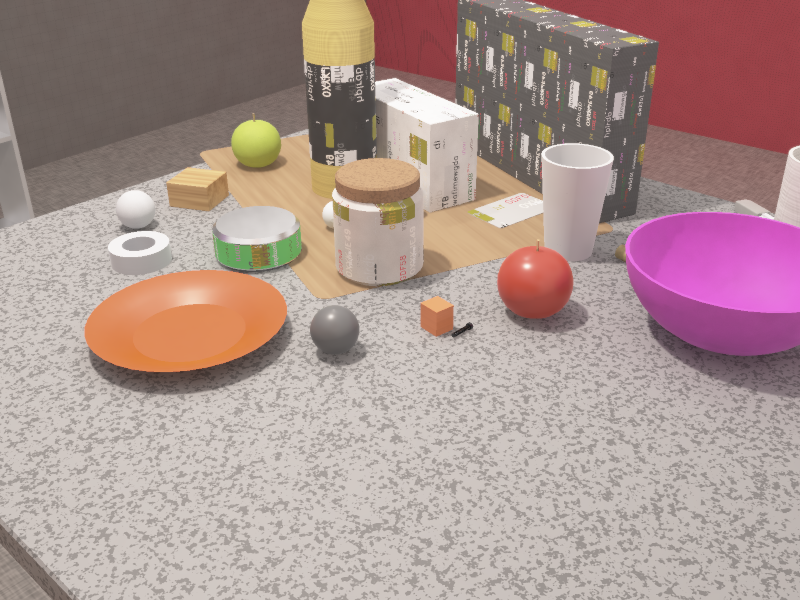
[request] Under 300 cm from the camera, the spot at pixel x=698, y=123? (Y/N)
[reply] N
[request] I'd like the distance from the camera to the spot at pixel x=602, y=570. Use centimeters.
[reply] I'd estimate 51.1 cm.
[request] The box located at x=555, y=90 nearer to the lens than the spot at pixel x=355, y=201? (Y/N)
[reply] N
